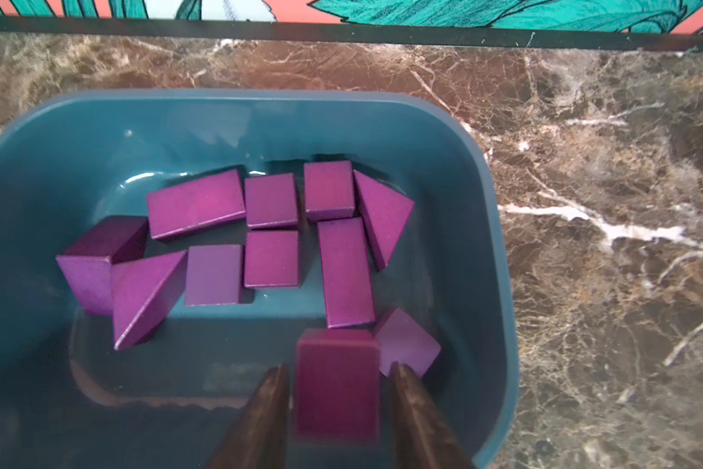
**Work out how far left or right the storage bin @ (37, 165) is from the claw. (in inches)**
left: 6.2 in

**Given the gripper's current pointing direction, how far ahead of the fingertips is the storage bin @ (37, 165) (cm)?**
about 8.3 cm

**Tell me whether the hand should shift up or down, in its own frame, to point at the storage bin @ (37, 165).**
up

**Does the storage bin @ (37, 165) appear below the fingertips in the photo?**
no

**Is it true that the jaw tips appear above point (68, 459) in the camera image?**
yes

